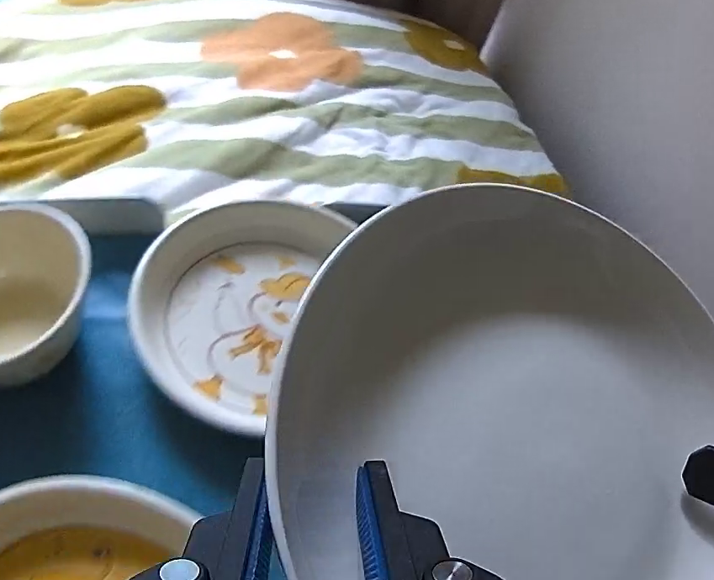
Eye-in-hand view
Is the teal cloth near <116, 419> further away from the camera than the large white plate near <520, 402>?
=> Yes
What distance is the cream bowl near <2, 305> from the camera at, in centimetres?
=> That's 30.4 centimetres.
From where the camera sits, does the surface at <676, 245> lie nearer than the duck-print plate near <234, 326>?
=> No
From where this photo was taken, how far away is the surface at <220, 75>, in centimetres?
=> 90.0 centimetres.
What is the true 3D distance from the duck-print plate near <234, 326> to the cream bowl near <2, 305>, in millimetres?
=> About 171 millimetres, straight-line.
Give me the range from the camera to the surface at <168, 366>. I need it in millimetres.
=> The depth is 321 millimetres.
